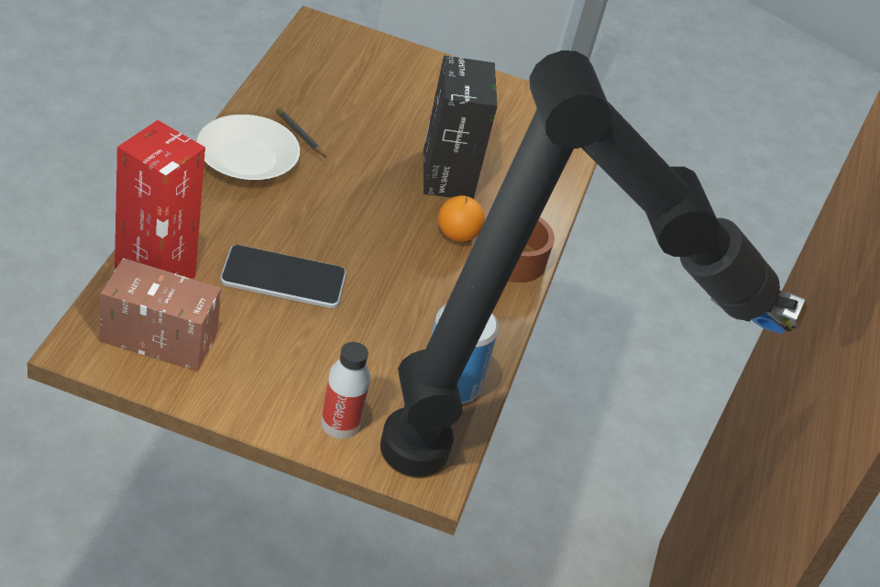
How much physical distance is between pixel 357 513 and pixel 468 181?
0.992m

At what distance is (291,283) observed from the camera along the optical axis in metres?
1.741

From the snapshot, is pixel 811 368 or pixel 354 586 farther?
pixel 354 586

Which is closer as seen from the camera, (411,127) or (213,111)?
(411,127)

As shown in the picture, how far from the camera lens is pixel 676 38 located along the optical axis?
4.125 metres

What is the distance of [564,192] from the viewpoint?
1982 mm

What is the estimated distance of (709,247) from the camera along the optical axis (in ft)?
4.544

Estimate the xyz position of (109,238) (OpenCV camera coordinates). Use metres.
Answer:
(-0.737, -0.122, 3.102)

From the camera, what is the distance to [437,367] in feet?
4.818

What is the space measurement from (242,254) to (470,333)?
44.3cm

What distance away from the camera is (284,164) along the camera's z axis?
1895mm

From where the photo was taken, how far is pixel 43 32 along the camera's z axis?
3597 millimetres

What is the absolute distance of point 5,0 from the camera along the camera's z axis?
12.030 feet

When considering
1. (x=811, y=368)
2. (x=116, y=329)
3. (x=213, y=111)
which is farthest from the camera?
(x=213, y=111)

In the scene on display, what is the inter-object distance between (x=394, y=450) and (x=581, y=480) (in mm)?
1358

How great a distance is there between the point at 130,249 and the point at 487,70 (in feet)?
1.785

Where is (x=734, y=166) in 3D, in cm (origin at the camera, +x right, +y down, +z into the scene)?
(78.8, -33.9, 371.8)
